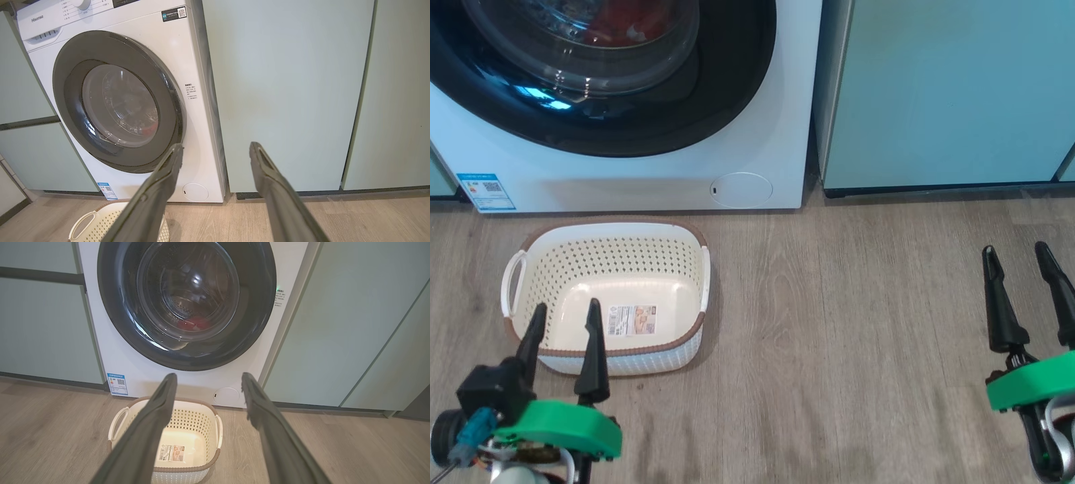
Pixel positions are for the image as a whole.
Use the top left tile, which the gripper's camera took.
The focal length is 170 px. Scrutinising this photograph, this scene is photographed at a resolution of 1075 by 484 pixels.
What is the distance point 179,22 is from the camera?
43.0 cm

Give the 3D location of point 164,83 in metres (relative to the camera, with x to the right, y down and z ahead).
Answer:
(-0.147, -0.112, 0.476)

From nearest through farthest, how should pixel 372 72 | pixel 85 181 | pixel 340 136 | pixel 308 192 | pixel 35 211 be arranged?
pixel 372 72, pixel 340 136, pixel 308 192, pixel 85 181, pixel 35 211

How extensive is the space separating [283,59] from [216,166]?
416mm

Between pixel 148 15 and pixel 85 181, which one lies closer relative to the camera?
pixel 148 15

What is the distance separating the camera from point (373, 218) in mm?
551

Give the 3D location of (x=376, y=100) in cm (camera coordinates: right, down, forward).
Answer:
(47.1, -5.9, 45.5)

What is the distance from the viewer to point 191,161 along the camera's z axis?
24.23 inches

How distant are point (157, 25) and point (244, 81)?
28.7 centimetres

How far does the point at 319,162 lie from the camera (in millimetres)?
556

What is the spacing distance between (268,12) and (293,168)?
0.498m

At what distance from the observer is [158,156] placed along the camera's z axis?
57.6 centimetres

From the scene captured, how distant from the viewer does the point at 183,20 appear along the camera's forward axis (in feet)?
1.401

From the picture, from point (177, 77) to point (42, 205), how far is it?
118.4 cm

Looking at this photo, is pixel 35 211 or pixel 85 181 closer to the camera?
pixel 85 181

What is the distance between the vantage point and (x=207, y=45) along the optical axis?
0.453 meters

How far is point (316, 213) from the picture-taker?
24.21 inches
